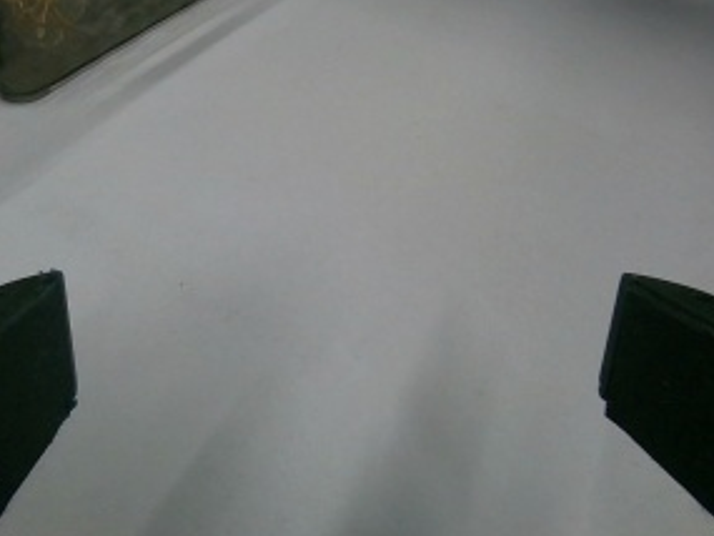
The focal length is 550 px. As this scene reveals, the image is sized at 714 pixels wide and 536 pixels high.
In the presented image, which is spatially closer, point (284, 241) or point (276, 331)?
point (276, 331)

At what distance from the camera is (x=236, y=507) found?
0.395 feet

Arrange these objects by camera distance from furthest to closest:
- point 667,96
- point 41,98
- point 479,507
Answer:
point 667,96, point 41,98, point 479,507

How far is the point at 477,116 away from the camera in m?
0.239

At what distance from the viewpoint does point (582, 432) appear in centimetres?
15.1

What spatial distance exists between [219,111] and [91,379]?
12.1 cm

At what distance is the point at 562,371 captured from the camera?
162 mm

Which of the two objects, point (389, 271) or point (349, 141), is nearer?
point (389, 271)

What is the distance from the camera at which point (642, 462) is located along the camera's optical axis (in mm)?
149

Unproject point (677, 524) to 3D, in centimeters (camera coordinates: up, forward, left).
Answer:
(-6.1, 14.0, -7.5)

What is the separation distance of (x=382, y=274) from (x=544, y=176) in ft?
0.289

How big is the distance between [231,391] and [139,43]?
0.175 metres

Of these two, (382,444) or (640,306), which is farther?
(382,444)

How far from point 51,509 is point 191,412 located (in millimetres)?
37

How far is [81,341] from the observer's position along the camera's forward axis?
137 millimetres

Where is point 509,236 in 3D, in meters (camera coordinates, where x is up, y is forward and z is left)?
(0.011, 0.195, -0.052)

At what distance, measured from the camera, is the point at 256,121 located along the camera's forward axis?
0.211 meters

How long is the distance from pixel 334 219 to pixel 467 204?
5.0 cm

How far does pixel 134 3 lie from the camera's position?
0.724 feet

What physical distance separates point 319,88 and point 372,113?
0.026 metres

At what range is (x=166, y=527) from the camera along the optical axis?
0.376 feet

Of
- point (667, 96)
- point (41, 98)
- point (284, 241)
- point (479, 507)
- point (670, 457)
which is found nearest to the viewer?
point (670, 457)

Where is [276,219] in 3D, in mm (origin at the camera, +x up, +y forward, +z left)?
(16, 179, 27)
